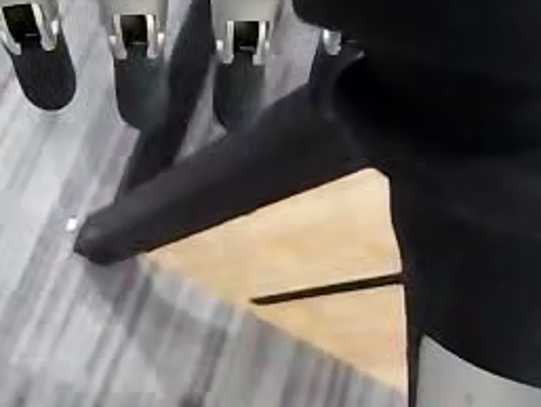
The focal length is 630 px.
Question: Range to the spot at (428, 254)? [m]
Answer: Looks like 0.090 m.

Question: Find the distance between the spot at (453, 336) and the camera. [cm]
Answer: 9.7 cm, roughly.

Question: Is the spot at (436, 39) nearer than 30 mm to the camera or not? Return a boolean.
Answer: false

